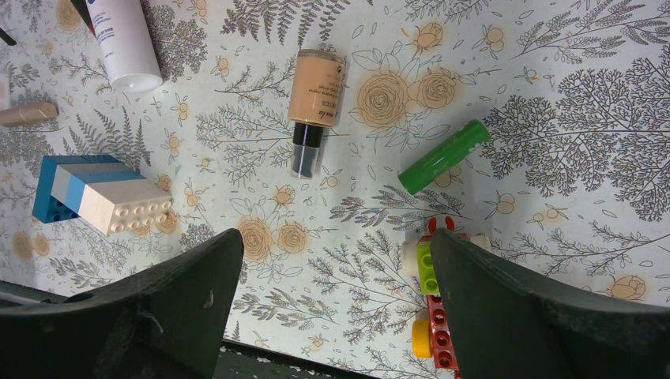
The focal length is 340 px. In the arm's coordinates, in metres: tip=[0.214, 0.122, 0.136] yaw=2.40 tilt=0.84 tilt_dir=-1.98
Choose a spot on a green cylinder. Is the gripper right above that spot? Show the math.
Green cylinder: at (445, 156)
Where the gripper would land: (395, 201)
Gap right in the picture ≈ 0.038 m
Gap up in the picture ≈ 0.035 m
Picture right, in the arm's axes = (cos(yaw), sin(yaw)) = (cos(2.40), sin(2.40)) = (-0.737, 0.675)
Picture up, in the arm's axes = (-sin(yaw), cos(yaw)) = (-0.675, -0.737)
Move = gap right × picture right + gap up × picture up = 0.038 × (-0.737, 0.675) + 0.035 × (-0.675, -0.737) = (-0.052, 0.000) m
Goal = tip + move = (0.214, 0.122) + (-0.052, 0.000) = (0.162, 0.122) m
Length of the move = √((-0.052)² + 0.000²) = 0.052 m
Lined up (within 0.02 m)? 0.052 ≥ 0.02, so no
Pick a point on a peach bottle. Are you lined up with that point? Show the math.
Peach bottle: at (314, 98)
Where the gripper would land: (395, 201)
Gap right in the picture ≈ -0.052 m
Gap up in the picture ≈ 0.078 m
Picture right, in the arm's axes = (cos(yaw), sin(yaw)) = (cos(2.40), sin(2.40)) = (-0.737, 0.675)
Picture up, in the arm's axes = (-sin(yaw), cos(yaw)) = (-0.675, -0.737)
Move = gap right × picture right + gap up × picture up = -0.052 × (-0.737, 0.675) + 0.078 × (-0.675, -0.737) = (-0.014, -0.093) m
Goal = tip + move = (0.214, 0.122) + (-0.014, -0.093) = (0.200, 0.029) m
Length of the move = √((-0.014)² + (-0.093)²) = 0.094 m
Lined up (within 0.02 m)? 0.094 ≥ 0.02, so no
